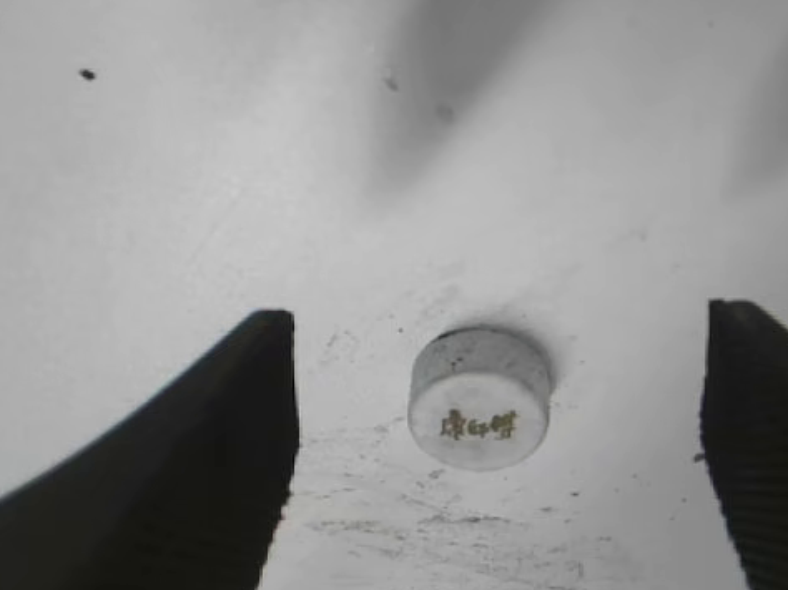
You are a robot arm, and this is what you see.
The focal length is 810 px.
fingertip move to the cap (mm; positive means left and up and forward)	[+4, -31, +32]
